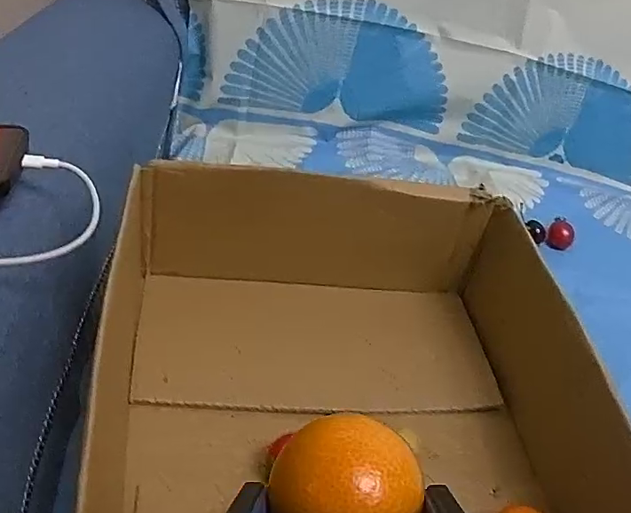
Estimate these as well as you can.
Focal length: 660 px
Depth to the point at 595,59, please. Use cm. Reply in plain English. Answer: The depth of the point at 595,59 is 77.6 cm.
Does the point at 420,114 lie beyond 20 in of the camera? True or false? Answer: true
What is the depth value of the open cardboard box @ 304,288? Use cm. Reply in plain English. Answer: The estimated depth of the open cardboard box @ 304,288 from the camera is 53.6 cm.
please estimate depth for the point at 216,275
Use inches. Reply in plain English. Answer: The camera is separated from the point at 216,275 by 20.6 in.
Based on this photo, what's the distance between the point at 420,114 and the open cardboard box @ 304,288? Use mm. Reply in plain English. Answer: As the crow flies, the point at 420,114 to the open cardboard box @ 304,288 is 367 mm.
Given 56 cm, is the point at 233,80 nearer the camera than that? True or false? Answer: false
